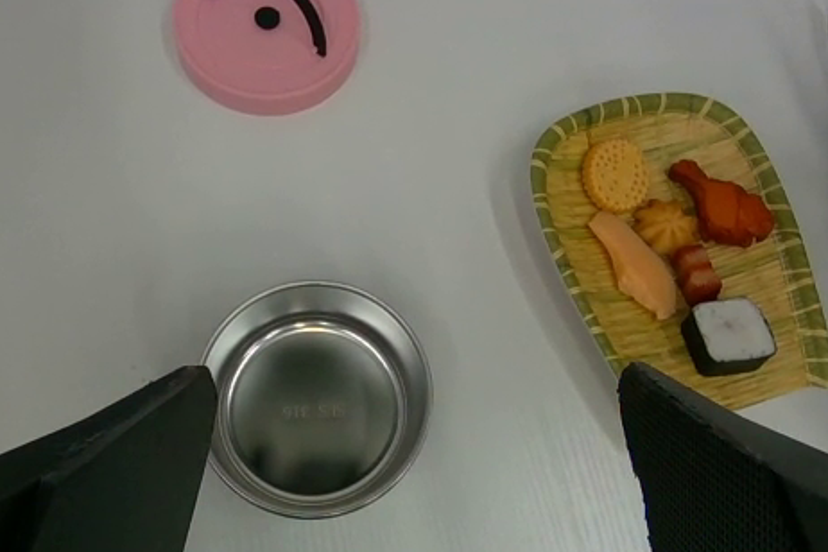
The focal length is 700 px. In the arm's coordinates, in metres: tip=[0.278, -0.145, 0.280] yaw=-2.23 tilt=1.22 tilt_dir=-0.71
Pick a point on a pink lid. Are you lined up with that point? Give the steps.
Pink lid: pixel (267, 20)
Spot straight below the gripper: (354, 478)
Error right in the picture ≈ -0.066 m
Error up in the picture ≈ 0.286 m
Picture right, in the arm's axes = (cos(yaw), sin(yaw)) = (cos(-2.23), sin(-2.23)) = (-0.612, -0.790)
Picture up, in the arm's axes = (-sin(yaw), cos(yaw)) = (0.790, -0.612)
Move = error right · picture right + error up · picture up = -0.066 · (-0.612, -0.790) + 0.286 · (0.790, -0.612) = (0.266, -0.123) m
Target = tip + move = (0.278, -0.145) + (0.266, -0.123) = (0.544, -0.268) m
Distance to move = √(0.266² + (-0.123)²) = 0.293 m
Lined up (within 0.02 m)? 0.293 ≥ 0.02, so no
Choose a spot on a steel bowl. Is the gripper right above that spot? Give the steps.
Steel bowl: pixel (319, 371)
Spot straight below the gripper: (354, 478)
Error right in the picture ≈ -0.022 m
Error up in the picture ≈ 0.059 m
Picture right, in the arm's axes = (cos(yaw), sin(yaw)) = (cos(-2.23), sin(-2.23)) = (-0.612, -0.790)
Picture up, in the arm's axes = (-sin(yaw), cos(yaw)) = (0.790, -0.612)
Move = error right · picture right + error up · picture up = -0.022 · (-0.612, -0.790) + 0.059 · (0.790, -0.612) = (0.060, -0.019) m
Target = tip + move = (0.278, -0.145) + (0.060, -0.019) = (0.338, -0.164) m
Distance to move = √(0.060² + (-0.019)²) = 0.063 m
Lined up (within 0.02 m)? 0.063 ≥ 0.02, so no
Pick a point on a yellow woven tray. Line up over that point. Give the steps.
Yellow woven tray: pixel (674, 128)
Spot straight below the gripper: (354, 478)
Error right in the picture ≈ 0.205 m
Error up in the picture ≈ 0.228 m
Picture right, in the arm's axes = (cos(yaw), sin(yaw)) = (cos(-2.23), sin(-2.23)) = (-0.612, -0.790)
Picture up, in the arm's axes = (-sin(yaw), cos(yaw)) = (0.790, -0.612)
Move = error right · picture right + error up · picture up = 0.205 · (-0.612, -0.790) + 0.228 · (0.790, -0.612) = (0.055, -0.301) m
Target = tip + move = (0.278, -0.145) + (0.055, -0.301) = (0.333, -0.446) m
Distance to move = √(0.055² + (-0.301)²) = 0.306 m
Lined up to begin with (within 0.02 m)? 0.306 ≥ 0.02, so no
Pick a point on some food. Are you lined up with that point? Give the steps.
Food: pixel (733, 217)
Spot straight below the gripper: (354, 478)
Error right in the picture ≈ 0.229 m
Error up in the picture ≈ 0.158 m
Picture right, in the arm's axes = (cos(yaw), sin(yaw)) = (cos(-2.23), sin(-2.23)) = (-0.612, -0.790)
Picture up, in the arm's axes = (-sin(yaw), cos(yaw)) = (0.790, -0.612)
Move = error right · picture right + error up · picture up = 0.229 · (-0.612, -0.790) + 0.158 · (0.790, -0.612) = (-0.015, -0.278) m
Target = tip + move = (0.278, -0.145) + (-0.015, -0.278) = (0.263, -0.423) m
Distance to move = √((-0.015)² + (-0.278)²) = 0.278 m
Lined up (within 0.02 m)? 0.278 ≥ 0.02, so no
